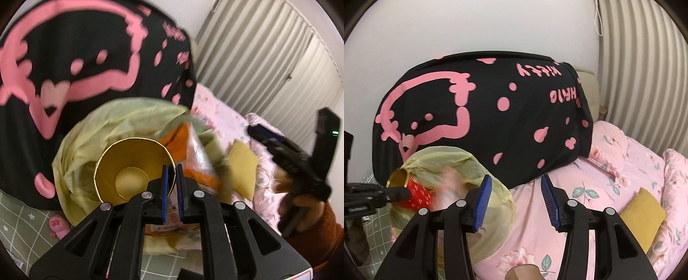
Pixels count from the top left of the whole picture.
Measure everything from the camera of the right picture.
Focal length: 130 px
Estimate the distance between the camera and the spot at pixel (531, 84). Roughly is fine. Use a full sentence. In this image, the depth of the spot at pixel (531, 84) is roughly 445 millimeters.
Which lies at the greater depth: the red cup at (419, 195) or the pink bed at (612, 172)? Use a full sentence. When the red cup at (419, 195) and the pink bed at (612, 172) are compared by camera distance, the farther is the pink bed.
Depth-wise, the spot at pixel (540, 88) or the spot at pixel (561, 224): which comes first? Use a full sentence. In the depth comparison of the spot at pixel (540, 88) and the spot at pixel (561, 224), the closer one is the spot at pixel (561, 224).
